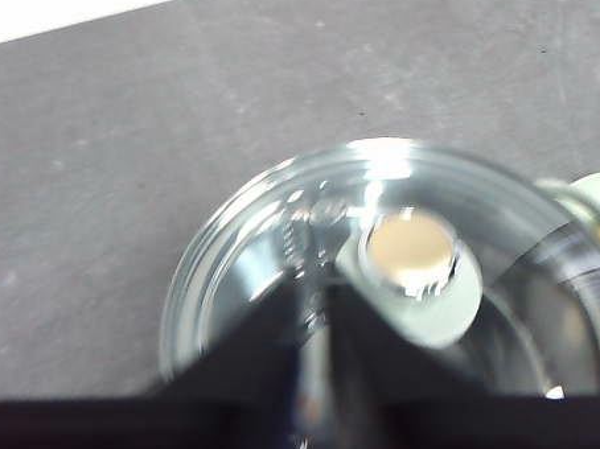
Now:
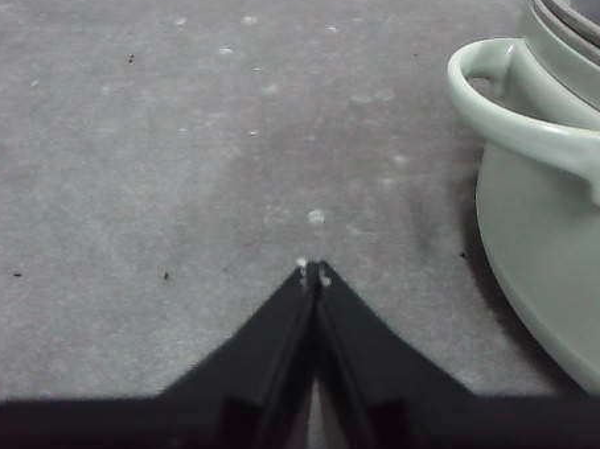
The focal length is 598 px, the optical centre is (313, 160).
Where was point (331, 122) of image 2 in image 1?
[74, 313]
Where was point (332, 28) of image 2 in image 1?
[60, 166]
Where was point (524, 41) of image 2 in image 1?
hidden
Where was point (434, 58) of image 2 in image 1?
[160, 190]
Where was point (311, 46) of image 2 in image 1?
[42, 202]
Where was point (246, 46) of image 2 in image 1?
out of view
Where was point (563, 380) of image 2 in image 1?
out of view
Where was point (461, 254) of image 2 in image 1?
hidden
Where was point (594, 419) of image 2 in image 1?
on the gripper
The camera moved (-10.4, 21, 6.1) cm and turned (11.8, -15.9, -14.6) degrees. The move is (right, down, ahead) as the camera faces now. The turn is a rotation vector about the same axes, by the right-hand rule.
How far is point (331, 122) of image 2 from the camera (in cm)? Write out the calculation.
In image 1: (74, 313)
Lens distortion: small
With the camera's turn undone = (74, 313) rotated by (-11.8, 15.9, 14.6) degrees = (196, 389)
Shift in y = 389 - 122 = 267 px
Pixels from centre = 389 - 160 = 229 px
Depth = (focal length × move down - pixels from centre × move ahead) / shift = (598 × 21 - 229 × 6.1) / 267 = (12558 - 1396.9) / 267 = 11161.1 / 267 = 41.8 cm
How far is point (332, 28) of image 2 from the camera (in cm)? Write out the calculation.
In image 1: (60, 166)
Lens distortion: small
With the camera's turn undone = (60, 166) rotated by (-11.8, 15.9, 14.6) degrees = (227, 245)
Shift in y = 245 - 28 = 217 px
Pixels from centre = 245 - 160 = 85 px
Depth = (focal length × move down - pixels from centre × move ahead) / shift = (598 × 21 - 85 × 6.1) / 217 = (12558 - 518.5) / 217 = 12039.5 / 217 = 55.5 cm
